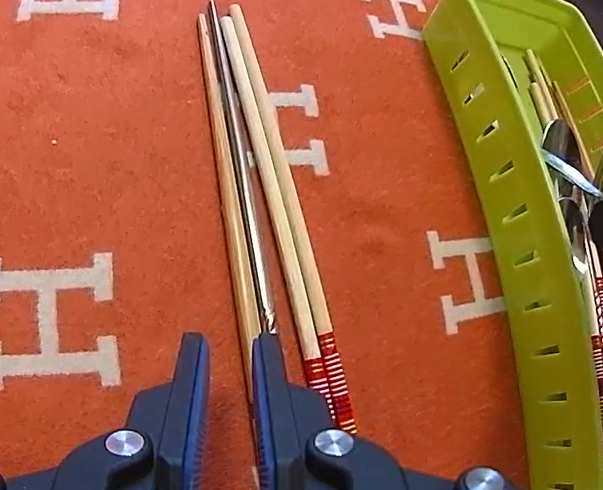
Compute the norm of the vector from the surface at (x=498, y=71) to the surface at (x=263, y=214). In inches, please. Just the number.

4.8

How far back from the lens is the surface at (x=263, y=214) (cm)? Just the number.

18.3

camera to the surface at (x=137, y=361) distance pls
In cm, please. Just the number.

15.1

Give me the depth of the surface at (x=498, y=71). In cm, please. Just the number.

19.8

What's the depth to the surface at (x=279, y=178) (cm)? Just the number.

18.7

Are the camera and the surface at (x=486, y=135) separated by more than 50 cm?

no

